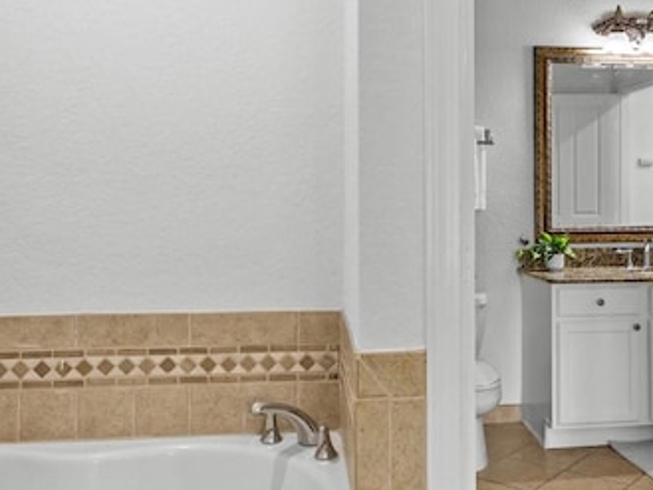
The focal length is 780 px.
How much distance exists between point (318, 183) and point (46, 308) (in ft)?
2.67

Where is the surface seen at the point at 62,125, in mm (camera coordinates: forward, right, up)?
(2234, -715, 331)

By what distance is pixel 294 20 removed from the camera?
88.7 inches

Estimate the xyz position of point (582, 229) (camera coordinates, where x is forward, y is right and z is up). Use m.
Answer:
(4.08, 1.38, 0.08)

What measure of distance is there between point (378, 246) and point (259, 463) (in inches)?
31.0

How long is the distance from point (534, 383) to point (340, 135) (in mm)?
2178

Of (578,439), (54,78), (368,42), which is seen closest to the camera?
(368,42)

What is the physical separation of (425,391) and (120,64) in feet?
4.13

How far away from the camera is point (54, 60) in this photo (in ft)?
7.28

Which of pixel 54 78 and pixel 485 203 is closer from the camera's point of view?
pixel 54 78

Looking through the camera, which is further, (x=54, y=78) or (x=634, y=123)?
(x=634, y=123)

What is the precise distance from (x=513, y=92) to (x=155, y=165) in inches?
94.2

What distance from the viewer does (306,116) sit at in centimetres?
228

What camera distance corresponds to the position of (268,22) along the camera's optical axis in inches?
88.4

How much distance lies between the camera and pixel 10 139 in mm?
2230

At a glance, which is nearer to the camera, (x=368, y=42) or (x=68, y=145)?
(x=368, y=42)

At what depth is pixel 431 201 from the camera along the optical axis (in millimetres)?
1649

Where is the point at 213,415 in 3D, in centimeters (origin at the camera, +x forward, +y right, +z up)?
(229, -31, -47)

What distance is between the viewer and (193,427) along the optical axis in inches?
89.8

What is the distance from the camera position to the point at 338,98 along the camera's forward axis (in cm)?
228

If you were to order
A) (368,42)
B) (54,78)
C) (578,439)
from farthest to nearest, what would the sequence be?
(578,439) → (54,78) → (368,42)

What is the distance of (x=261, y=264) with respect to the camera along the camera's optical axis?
7.52 feet

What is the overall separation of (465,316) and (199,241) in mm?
892
